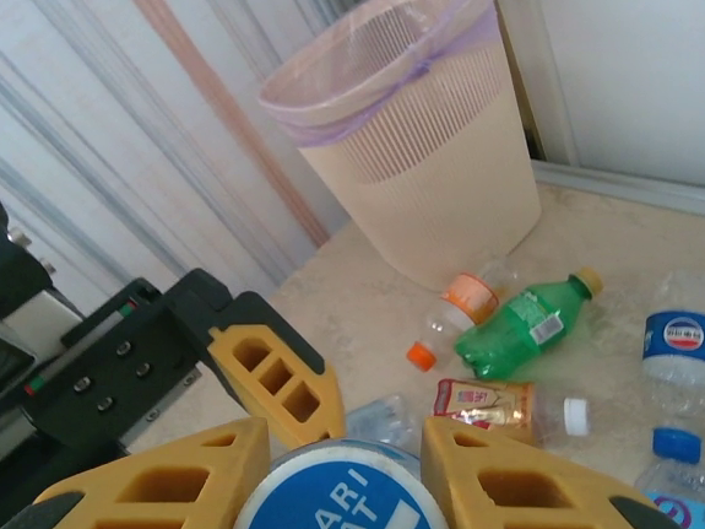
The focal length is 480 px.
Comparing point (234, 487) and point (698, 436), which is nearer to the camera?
point (234, 487)

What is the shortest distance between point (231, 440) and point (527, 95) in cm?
77.6

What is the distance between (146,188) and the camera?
72.9cm

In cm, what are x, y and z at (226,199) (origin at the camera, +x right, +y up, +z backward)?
(-21.0, 10.8, -80.0)

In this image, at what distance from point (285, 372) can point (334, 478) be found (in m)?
0.097

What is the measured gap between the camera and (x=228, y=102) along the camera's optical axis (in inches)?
29.54

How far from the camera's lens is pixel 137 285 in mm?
173

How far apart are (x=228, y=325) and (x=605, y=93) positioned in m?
0.653

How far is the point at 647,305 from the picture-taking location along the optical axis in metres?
0.485

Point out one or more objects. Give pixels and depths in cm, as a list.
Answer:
- beige bin (432, 194): 52.1 cm

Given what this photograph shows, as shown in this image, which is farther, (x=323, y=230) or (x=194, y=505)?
(x=323, y=230)

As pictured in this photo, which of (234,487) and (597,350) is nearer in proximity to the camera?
(234,487)

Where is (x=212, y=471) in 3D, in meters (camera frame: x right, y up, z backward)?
(-0.020, -0.030, -0.070)

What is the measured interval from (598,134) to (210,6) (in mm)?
589

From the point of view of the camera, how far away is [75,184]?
0.677m

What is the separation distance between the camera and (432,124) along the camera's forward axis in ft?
1.558

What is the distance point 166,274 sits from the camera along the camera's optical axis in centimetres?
78.9

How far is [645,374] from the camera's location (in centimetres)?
40.0
